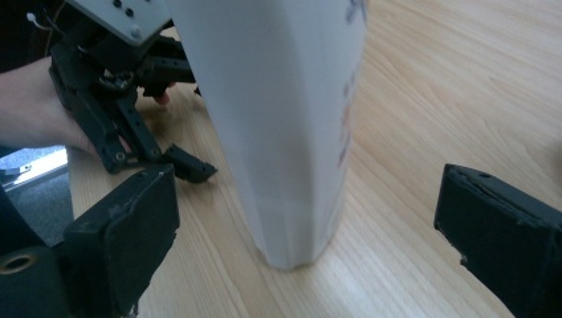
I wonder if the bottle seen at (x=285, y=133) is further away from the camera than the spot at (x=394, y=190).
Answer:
no
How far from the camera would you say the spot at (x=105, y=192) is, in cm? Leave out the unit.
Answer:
24.1
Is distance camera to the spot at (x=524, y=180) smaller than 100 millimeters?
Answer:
no
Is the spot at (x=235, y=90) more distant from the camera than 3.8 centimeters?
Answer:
yes
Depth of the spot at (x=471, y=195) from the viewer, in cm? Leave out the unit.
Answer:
7.7
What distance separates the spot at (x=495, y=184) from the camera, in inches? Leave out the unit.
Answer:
3.0
